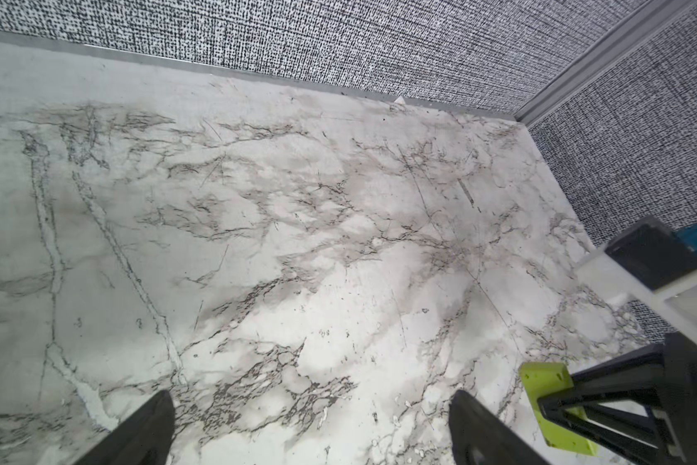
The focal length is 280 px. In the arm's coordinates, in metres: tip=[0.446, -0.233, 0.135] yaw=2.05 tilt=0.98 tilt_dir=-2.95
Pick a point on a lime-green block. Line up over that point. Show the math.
Lime-green block: at (543, 377)
Spot straight below the gripper: (238, 399)
Offset right in the picture ≈ 0.225 m
Offset up in the picture ≈ 0.013 m
Picture right, in the arm's axes = (cos(yaw), sin(yaw)) = (cos(2.05), sin(2.05)) = (-0.461, 0.887)
Picture up, in the arm's axes = (-sin(yaw), cos(yaw)) = (-0.887, -0.461)
Move = offset right * picture right + offset up * picture up = 0.225 * (-0.461, 0.887) + 0.013 * (-0.887, -0.461) = (-0.115, 0.194) m
Target = tip + move = (0.446, -0.233) + (-0.115, 0.194) = (0.331, -0.039) m
Length of the move = sqrt((-0.115)^2 + 0.194^2) = 0.226 m
Lined up before the move (within 0.02 m)? 0.226 >= 0.02, so no
